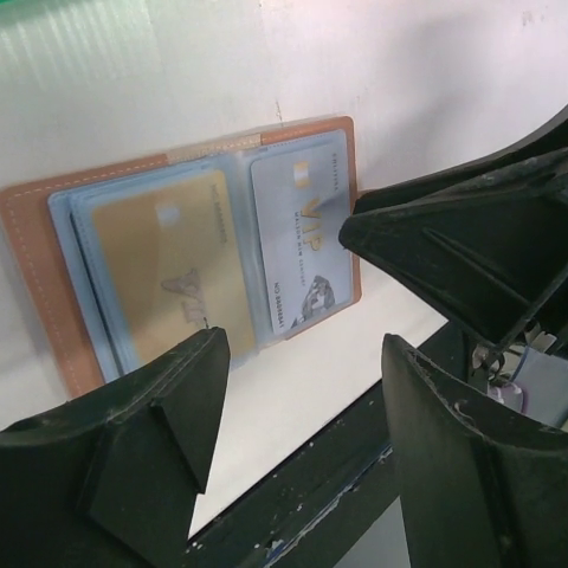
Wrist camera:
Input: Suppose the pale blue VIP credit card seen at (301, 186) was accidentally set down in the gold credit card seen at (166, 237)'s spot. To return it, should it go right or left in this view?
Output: right
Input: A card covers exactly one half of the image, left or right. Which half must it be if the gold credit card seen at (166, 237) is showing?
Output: right
